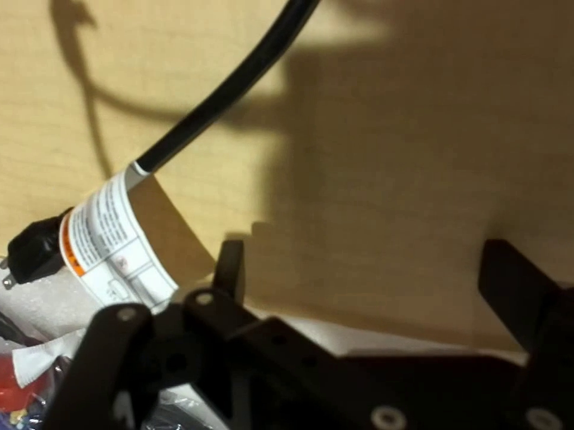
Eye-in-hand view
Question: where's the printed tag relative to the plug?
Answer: It's wrapped around the cord right next to the black plug.

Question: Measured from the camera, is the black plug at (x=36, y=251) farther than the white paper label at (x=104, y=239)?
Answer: Yes

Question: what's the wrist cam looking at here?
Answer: A close-up of a light wood-look surface with a black power cord lying across it, its plug end and a printed tag at the left, and the black gripper in the foreground.

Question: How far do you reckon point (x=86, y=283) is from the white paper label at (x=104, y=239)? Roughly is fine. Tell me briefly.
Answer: ~25 millimeters

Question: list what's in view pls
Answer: A black cord with a plug, a white printed tag with an orange stripe, a wood-look surface, some clear plastic and a red item at the lower left, and the black gripper.

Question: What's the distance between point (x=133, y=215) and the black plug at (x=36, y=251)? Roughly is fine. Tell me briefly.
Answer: Best guess: 76 millimeters.

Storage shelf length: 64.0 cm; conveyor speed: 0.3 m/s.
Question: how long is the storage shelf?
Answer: The storage shelf is 64.0 cm long.

